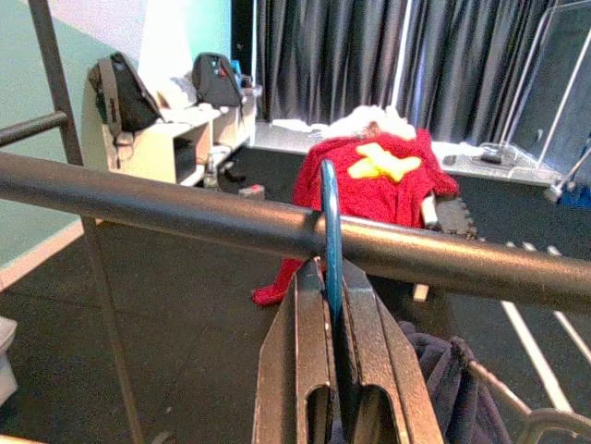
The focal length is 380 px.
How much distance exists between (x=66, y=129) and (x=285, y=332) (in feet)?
1.84

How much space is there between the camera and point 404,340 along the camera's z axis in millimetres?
75

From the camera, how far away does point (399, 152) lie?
51.96 inches

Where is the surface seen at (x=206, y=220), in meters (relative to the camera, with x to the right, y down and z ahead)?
(-0.029, 0.001, 0.126)

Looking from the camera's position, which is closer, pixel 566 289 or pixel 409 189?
pixel 566 289

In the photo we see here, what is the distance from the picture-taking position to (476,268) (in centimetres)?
11.8

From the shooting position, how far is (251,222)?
0.12m

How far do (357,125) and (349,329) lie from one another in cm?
149.4

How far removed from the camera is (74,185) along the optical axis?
136 millimetres

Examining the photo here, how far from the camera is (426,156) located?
52.77 inches

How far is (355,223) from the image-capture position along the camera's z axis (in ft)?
0.41

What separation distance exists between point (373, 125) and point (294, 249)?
1400mm

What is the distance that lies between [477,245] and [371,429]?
3.03 inches

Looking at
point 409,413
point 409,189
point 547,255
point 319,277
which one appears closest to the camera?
point 409,413

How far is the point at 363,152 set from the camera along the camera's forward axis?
1308mm

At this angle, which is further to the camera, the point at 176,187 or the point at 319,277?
the point at 176,187

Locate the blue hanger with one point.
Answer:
(331, 216)

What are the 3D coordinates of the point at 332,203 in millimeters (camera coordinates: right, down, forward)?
(10, -3, 94)
